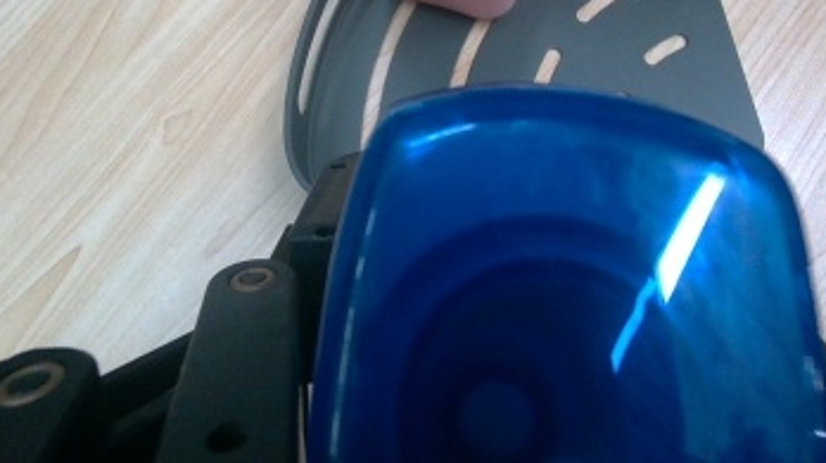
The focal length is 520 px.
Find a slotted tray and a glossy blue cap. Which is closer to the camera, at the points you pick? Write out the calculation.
Slotted tray: at (347, 89), depth ≈ 26.4 cm
Glossy blue cap: at (570, 321), depth ≈ 6.5 cm
Comparison: 6.5 < 26.4
Closer: glossy blue cap
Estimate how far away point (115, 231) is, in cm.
25.0
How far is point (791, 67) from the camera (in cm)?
25.9
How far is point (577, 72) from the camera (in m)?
0.261
